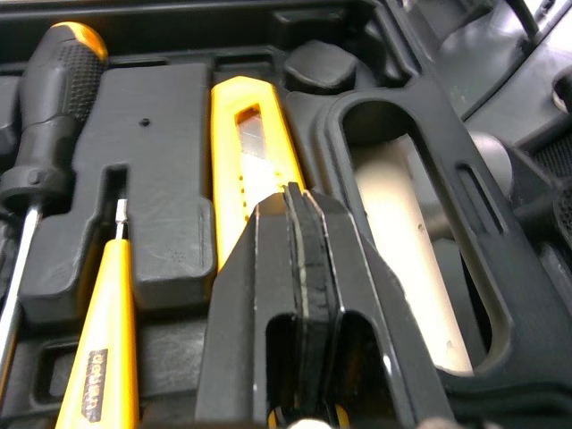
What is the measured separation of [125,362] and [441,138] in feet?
0.355

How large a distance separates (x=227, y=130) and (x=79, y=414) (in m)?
0.087

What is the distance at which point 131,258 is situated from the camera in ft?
0.307

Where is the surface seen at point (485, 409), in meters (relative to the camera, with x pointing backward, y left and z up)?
(-0.072, -0.041, -0.040)

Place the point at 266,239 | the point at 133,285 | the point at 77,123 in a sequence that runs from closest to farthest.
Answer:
the point at 266,239
the point at 133,285
the point at 77,123

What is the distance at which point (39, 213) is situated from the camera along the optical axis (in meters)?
0.104

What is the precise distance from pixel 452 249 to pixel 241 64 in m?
0.122

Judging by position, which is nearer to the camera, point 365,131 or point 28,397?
point 28,397

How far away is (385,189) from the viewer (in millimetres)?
119

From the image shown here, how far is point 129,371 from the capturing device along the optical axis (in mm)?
79

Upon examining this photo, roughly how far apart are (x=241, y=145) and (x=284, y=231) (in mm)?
55

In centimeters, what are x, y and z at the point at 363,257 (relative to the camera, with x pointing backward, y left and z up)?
(-6.4, -1.4, -0.8)

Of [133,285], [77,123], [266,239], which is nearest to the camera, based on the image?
[266,239]

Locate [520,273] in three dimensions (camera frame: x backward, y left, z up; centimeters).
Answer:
(-8.7, -5.8, -1.5)

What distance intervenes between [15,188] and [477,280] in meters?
0.130

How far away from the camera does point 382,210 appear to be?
0.375ft

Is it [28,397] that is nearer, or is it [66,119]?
[28,397]

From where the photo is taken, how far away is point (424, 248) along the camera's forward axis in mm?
108

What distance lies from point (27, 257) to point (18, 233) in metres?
0.020

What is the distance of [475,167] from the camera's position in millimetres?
104

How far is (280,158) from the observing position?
110 mm

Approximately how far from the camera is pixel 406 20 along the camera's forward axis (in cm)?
14.5

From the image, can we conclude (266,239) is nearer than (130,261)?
Yes
